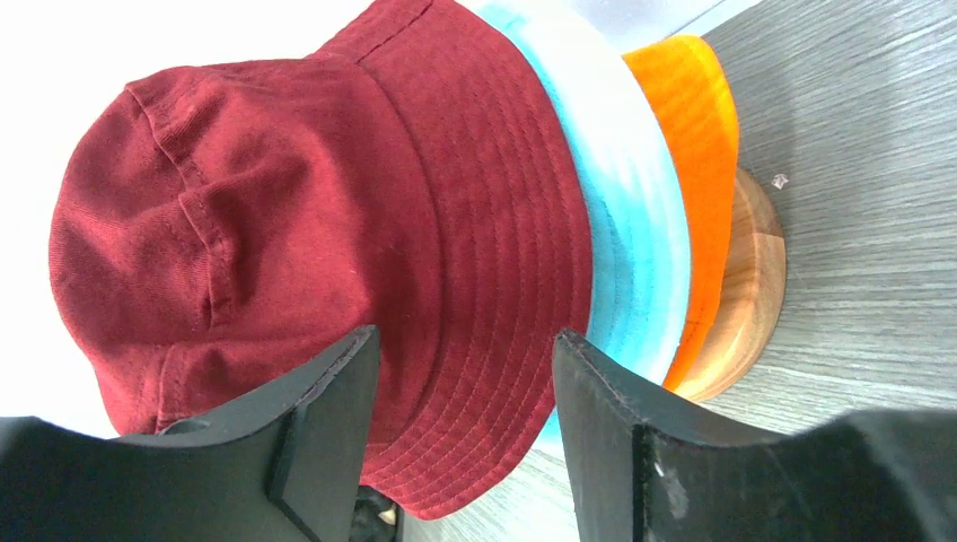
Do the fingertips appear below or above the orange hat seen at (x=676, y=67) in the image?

The fingertips appear below the orange hat seen at (x=676, y=67) in the image.

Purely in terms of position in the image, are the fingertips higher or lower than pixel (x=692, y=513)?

In the image, the fingertips appear higher than pixel (x=692, y=513).

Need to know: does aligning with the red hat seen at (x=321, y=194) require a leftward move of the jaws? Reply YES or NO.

YES

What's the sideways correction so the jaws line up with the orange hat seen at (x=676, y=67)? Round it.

Should be 0.09 metres to the right.

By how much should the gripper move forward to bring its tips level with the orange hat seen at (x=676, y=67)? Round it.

Estimated 0.11 metres.

